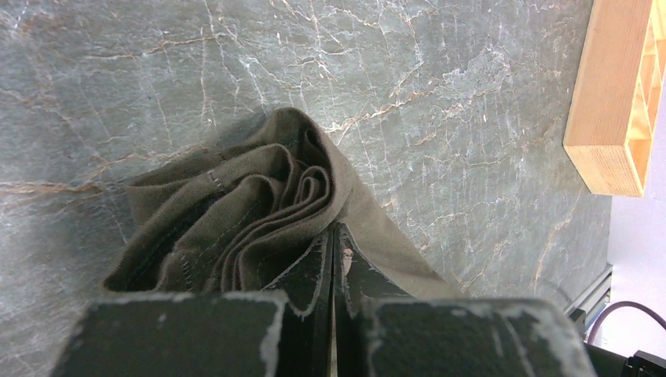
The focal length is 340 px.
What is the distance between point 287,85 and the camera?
0.448ft

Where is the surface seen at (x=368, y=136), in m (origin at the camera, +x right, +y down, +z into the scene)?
(0.015, -0.026, 0.169)

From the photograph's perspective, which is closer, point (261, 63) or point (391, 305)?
point (391, 305)

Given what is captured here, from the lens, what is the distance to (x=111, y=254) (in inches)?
4.01

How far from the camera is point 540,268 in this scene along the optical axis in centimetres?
35.5

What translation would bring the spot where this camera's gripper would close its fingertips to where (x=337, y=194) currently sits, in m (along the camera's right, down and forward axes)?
(0.001, -0.016, -0.004)

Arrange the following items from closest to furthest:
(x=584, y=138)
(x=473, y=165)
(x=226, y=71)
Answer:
(x=226, y=71)
(x=473, y=165)
(x=584, y=138)

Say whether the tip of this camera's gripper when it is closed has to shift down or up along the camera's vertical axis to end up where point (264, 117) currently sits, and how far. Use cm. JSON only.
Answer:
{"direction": "up", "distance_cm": 4.6}

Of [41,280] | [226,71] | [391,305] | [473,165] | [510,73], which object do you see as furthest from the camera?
[510,73]

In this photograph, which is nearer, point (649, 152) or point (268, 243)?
point (268, 243)

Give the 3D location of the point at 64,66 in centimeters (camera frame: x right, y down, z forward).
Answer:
(-7.4, -3.3, 9.1)

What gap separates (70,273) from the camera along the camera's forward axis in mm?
96

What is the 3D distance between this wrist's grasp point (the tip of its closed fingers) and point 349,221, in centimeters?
1.2

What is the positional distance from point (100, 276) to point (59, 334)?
1.8 centimetres

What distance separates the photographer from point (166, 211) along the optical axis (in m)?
0.109

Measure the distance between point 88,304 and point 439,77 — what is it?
19.9 centimetres

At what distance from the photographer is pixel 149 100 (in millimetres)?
105

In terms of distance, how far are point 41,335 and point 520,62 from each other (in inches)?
12.99

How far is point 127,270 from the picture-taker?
4.14 inches

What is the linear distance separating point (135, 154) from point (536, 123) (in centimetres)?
32.6

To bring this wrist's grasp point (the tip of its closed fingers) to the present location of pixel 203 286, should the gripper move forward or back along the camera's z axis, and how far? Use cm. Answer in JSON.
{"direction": "back", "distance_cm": 2.4}

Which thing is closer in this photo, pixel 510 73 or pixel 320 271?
pixel 320 271

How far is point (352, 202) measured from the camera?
0.518ft

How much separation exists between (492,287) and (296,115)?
23.3cm

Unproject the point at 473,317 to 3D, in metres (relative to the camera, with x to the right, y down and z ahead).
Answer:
(0.013, 0.012, 0.033)

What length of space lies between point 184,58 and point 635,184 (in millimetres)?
493

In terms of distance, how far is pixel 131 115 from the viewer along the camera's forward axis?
102 mm
